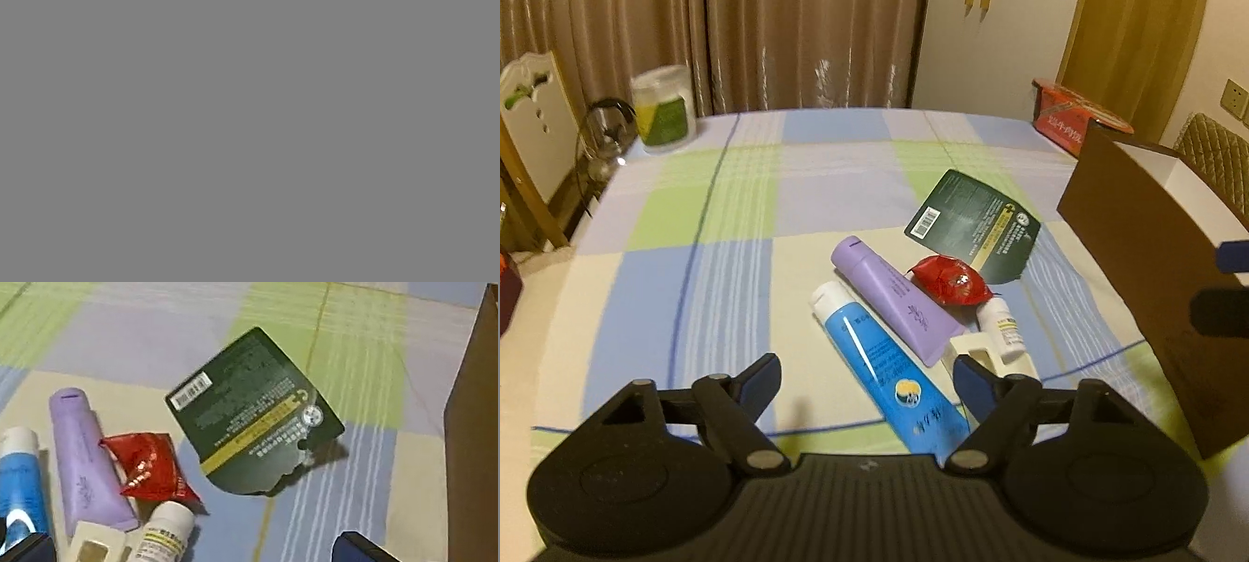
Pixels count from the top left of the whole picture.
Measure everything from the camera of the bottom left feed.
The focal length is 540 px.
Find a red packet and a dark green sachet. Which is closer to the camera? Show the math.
Red packet: at (151, 463), depth ≈ 32.8 cm
Dark green sachet: at (255, 408), depth ≈ 36.5 cm
Compare the depths: 32.8 < 36.5
Answer: red packet
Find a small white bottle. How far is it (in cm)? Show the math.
Pixel: (161, 543)
Edges: (141, 535), (184, 555)
Span in pixels = √((184 - 141)² + (555 - 535)²) = 47 px
True span ≈ 2.7 cm
Depth = focal length · true span / span in pixels = 540 · 2.7 / 47 = 31.0 cm
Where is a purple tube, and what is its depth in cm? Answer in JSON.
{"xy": [87, 467], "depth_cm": 34.6}
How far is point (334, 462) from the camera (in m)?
0.358
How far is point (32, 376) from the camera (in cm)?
43.6
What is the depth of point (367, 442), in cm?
36.8
